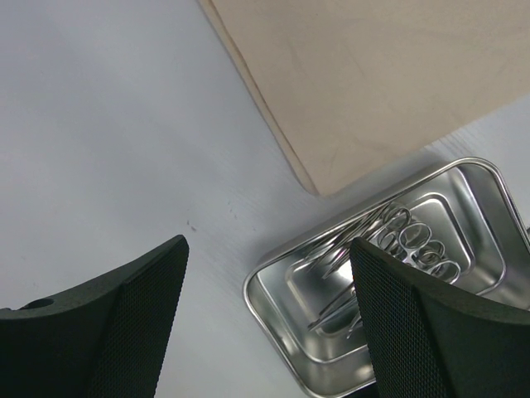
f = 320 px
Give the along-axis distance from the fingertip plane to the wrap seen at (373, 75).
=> 18.5 cm in the pointing direction.
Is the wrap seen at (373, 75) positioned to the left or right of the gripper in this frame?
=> Confirmed: right.
